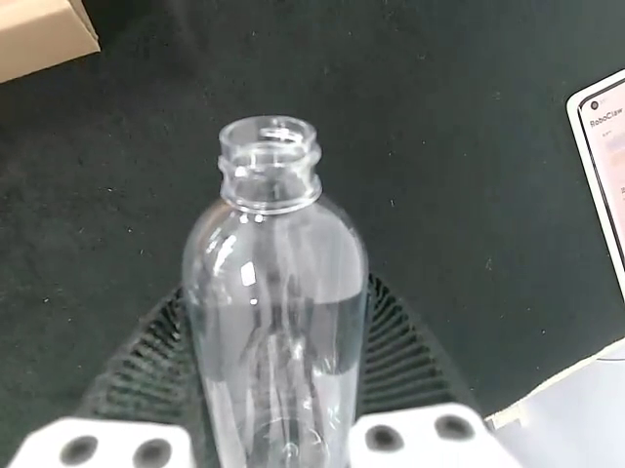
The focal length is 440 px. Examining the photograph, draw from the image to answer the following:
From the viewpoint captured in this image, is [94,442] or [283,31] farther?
[283,31]

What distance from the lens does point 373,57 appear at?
0.768ft

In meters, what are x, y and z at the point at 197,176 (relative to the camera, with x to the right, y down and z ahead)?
(-0.055, -0.026, 0.224)

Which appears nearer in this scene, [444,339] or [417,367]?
[417,367]

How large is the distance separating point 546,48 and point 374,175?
0.126 metres

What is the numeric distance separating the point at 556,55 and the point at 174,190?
0.229 m

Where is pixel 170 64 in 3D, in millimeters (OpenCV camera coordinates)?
(-66, -79, 215)

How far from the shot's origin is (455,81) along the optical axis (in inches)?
9.65

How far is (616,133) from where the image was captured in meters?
0.273

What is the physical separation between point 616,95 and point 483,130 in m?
0.094

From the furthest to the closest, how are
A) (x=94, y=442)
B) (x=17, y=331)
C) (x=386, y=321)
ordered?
(x=17, y=331), (x=386, y=321), (x=94, y=442)

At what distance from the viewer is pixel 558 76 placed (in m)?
0.259

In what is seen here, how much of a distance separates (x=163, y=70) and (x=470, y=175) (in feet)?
0.567

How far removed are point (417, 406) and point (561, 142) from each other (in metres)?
0.235

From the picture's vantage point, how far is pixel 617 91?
27.0cm

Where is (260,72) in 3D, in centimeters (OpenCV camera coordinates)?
(-2.3, -7.9, 22.4)

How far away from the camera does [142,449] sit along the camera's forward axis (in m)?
0.076

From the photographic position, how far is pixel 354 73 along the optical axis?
233mm

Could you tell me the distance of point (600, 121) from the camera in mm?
270

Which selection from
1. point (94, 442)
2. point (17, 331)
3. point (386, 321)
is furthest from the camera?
point (17, 331)

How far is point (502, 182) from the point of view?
258 mm

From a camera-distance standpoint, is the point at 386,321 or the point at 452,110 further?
the point at 452,110

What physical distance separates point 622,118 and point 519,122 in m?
0.074
